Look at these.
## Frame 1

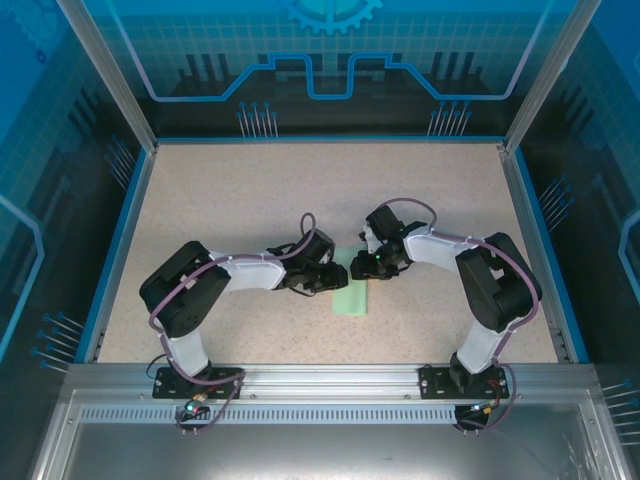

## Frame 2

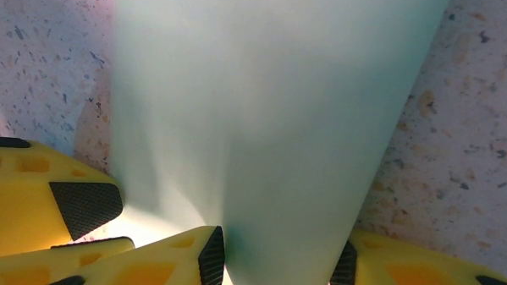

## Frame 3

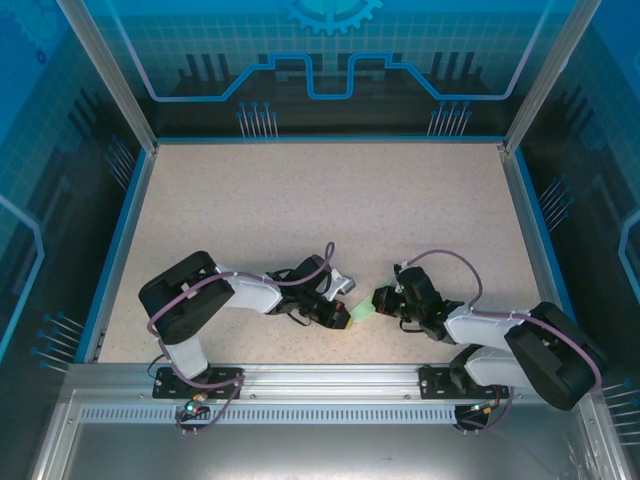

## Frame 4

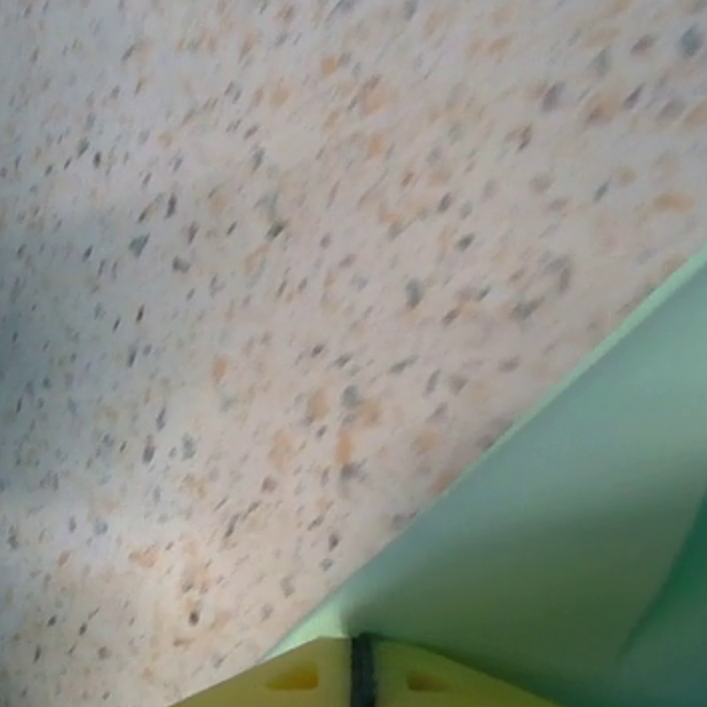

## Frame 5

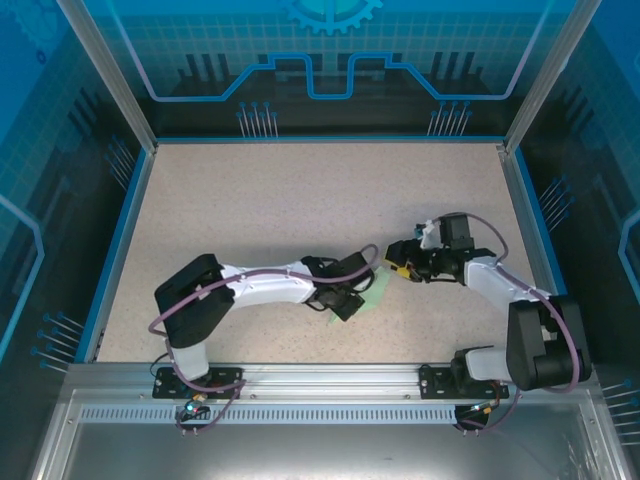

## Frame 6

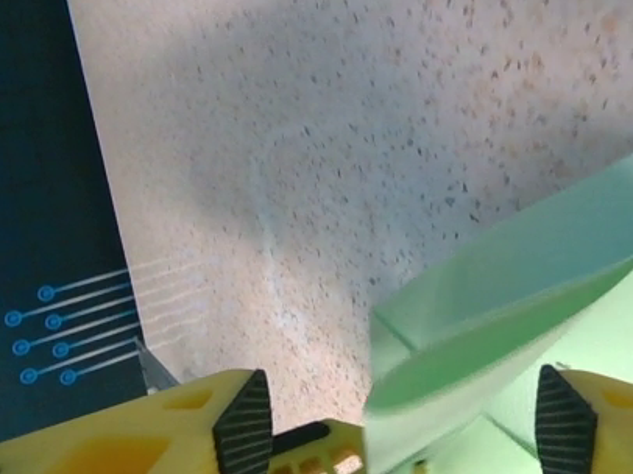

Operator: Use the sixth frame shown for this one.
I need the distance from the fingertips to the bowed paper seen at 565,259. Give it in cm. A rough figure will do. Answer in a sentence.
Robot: The fingertips are 7 cm from the bowed paper seen at 565,259.
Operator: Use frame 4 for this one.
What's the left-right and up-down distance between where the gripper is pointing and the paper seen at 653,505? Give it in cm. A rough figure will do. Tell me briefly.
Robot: Correction is 3 cm right and 3 cm up.
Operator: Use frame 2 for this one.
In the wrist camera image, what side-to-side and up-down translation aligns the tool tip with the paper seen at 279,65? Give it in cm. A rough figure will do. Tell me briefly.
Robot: Roughly 0 cm right and 5 cm up.
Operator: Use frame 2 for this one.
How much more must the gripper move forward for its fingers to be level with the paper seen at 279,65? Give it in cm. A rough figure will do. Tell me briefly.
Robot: The paper seen at 279,65 is 1 cm ahead.
